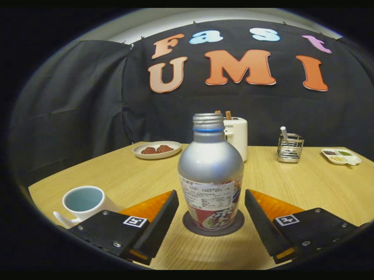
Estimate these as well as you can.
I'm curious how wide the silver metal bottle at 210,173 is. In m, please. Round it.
Roughly 0.07 meters
